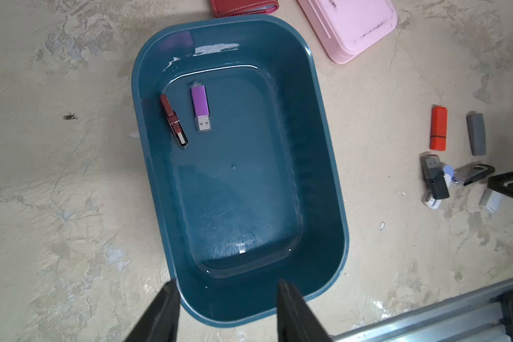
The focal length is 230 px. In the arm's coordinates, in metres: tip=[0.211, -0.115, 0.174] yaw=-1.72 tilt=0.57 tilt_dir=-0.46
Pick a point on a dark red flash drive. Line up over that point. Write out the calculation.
Dark red flash drive: at (176, 127)
Where the gripper would land: (205, 224)
Gap right in the image ≈ -0.032 m
Gap up in the image ≈ 0.095 m
Image right, in the arm's axes = (cos(yaw), sin(yaw)) = (cos(-1.72), sin(-1.72)) = (-0.149, -0.989)
Image up, in the arm's axes = (-sin(yaw), cos(yaw)) = (0.989, -0.149)
Move = gap right × image right + gap up × image up = -0.032 × (-0.149, -0.989) + 0.095 × (0.989, -0.149) = (0.099, 0.017) m
New position = tip + move = (0.211, -0.115) + (0.099, 0.017) = (0.310, -0.098) m
Length of the move = √(0.099² + 0.017²) = 0.100 m
Lined up already (within 0.02 m)? 0.100 ≥ 0.02, so no
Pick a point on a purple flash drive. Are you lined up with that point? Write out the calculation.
Purple flash drive: at (201, 106)
Where the gripper would land: (205, 224)
Gap right in the image ≈ -0.006 m
Gap up in the image ≈ 0.120 m
Image right, in the arm's axes = (cos(yaw), sin(yaw)) = (cos(-1.72), sin(-1.72)) = (-0.149, -0.989)
Image up, in the arm's axes = (-sin(yaw), cos(yaw)) = (0.989, -0.149)
Move = gap right × image right + gap up × image up = -0.006 × (-0.149, -0.989) + 0.120 × (0.989, -0.149) = (0.120, -0.012) m
New position = tip + move = (0.211, -0.115) + (0.120, -0.012) = (0.331, -0.127) m
Length of the move = √(0.120² + (-0.012)²) = 0.121 m
Lined up (within 0.02 m)? 0.121 ≥ 0.02, so no
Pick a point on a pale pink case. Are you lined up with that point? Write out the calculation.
Pale pink case: at (346, 4)
Where the gripper would land: (205, 224)
Gap right in the image ≈ 0.155 m
Gap up in the image ≈ 0.230 m
Image right, in the arm's axes = (cos(yaw), sin(yaw)) = (cos(-1.72), sin(-1.72)) = (-0.149, -0.989)
Image up, in the arm's axes = (-sin(yaw), cos(yaw)) = (0.989, -0.149)
Move = gap right × image right + gap up × image up = 0.155 × (-0.149, -0.989) + 0.230 × (0.989, -0.149) = (0.204, -0.188) m
New position = tip + move = (0.211, -0.115) + (0.204, -0.188) = (0.415, -0.303) m
Length of the move = √(0.204² + (-0.188)²) = 0.277 m
Lined up (within 0.02 m)? 0.277 ≥ 0.02, so no
